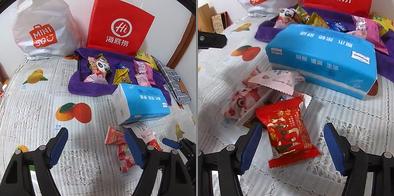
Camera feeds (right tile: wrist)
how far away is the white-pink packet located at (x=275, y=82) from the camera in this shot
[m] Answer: 0.133 m
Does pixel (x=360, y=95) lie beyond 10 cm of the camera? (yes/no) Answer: yes
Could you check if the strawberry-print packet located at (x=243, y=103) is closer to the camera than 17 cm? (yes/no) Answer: yes
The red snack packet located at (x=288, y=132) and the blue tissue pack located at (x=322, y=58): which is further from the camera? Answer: the blue tissue pack
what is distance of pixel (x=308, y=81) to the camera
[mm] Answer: 185 mm
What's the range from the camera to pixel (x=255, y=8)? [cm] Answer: 35.7 cm
